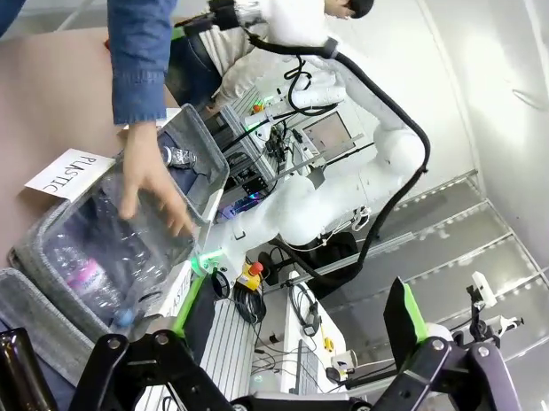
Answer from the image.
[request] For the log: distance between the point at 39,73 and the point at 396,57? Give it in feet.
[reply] 8.2 ft
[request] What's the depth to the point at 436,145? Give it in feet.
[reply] I'd say 8.7 ft.
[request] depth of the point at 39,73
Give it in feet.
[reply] 1.5 ft, roughly.
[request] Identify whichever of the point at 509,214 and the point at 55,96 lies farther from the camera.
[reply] Probably the point at 509,214.
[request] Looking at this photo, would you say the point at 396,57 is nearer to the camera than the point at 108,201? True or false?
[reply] false
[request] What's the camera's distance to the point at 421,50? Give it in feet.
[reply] 7.2 ft from the camera.
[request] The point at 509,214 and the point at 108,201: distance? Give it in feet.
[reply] Around 9.8 ft.
